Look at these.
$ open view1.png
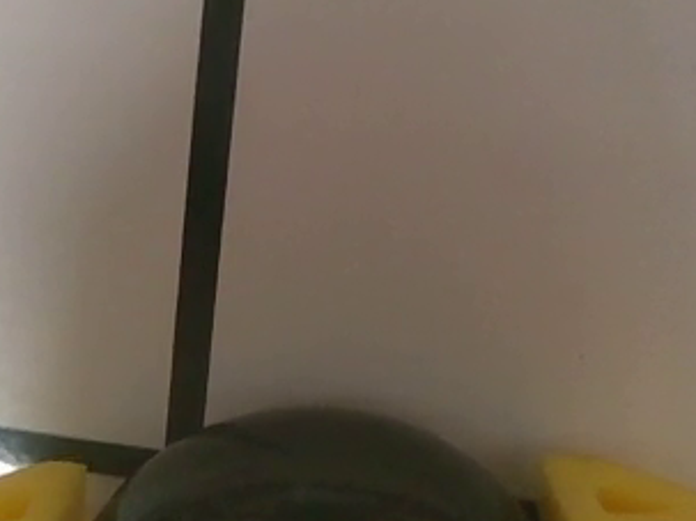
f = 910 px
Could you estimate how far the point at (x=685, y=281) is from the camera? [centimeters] 9.2 centimeters.
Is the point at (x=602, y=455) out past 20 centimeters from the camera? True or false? False.
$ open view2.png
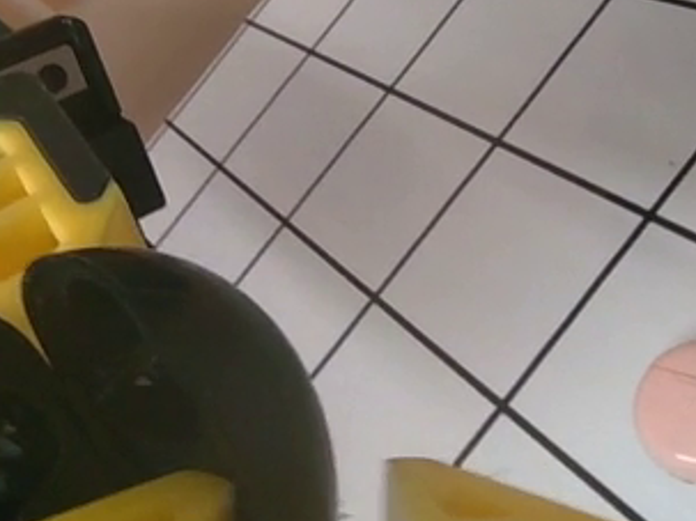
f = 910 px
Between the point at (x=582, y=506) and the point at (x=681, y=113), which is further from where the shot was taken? The point at (x=681, y=113).
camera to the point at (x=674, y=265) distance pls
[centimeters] 36.8 centimeters.
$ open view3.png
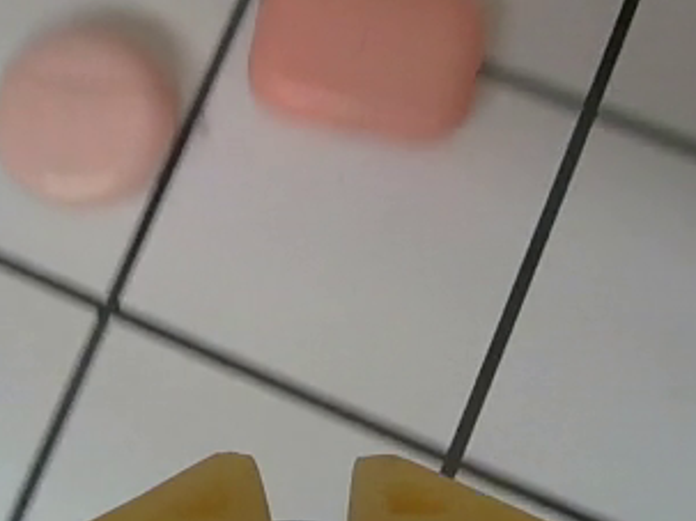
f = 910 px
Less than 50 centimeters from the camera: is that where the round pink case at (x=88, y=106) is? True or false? True.
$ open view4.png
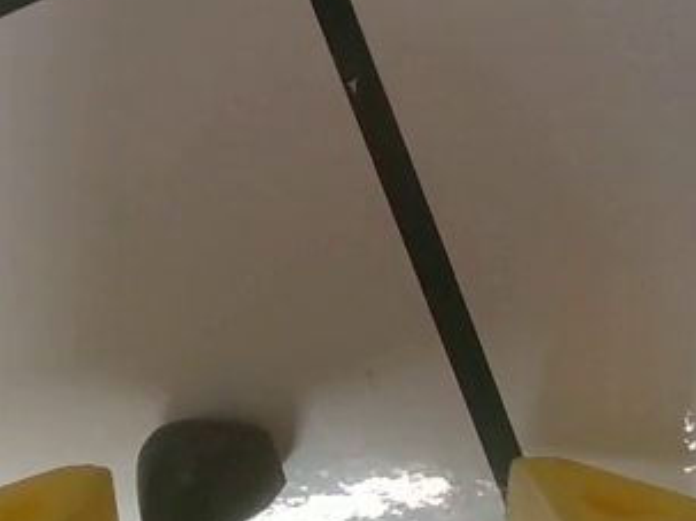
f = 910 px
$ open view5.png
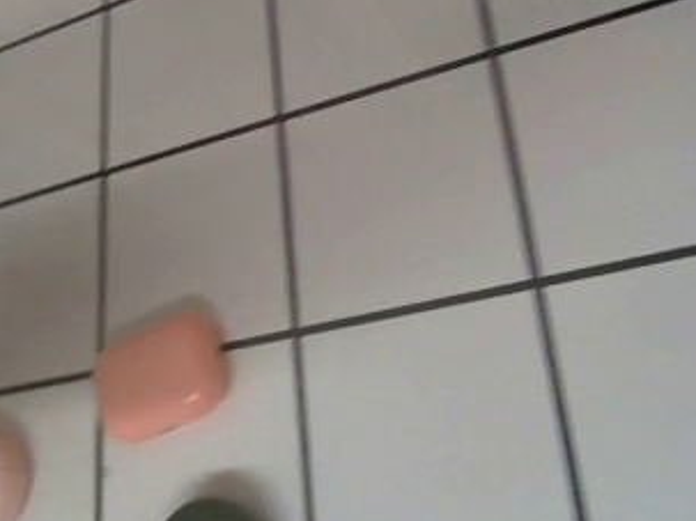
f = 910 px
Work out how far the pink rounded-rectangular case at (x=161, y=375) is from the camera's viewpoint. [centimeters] 37.4 centimeters.
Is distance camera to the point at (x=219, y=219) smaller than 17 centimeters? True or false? False.
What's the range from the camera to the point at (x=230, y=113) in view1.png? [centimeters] 8.7 centimeters.
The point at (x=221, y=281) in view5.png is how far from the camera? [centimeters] 39.9 centimeters.
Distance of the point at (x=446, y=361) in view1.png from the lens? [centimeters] 9.5 centimeters.
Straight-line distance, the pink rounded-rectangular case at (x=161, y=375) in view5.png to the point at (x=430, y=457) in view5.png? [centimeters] 11.4 centimeters.
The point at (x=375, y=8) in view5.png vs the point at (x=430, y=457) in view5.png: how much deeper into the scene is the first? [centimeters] 6.4 centimeters.
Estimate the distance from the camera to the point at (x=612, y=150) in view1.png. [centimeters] 8.8 centimeters.
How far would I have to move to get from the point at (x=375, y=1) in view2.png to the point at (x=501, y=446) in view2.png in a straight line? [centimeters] 33.1 centimeters.
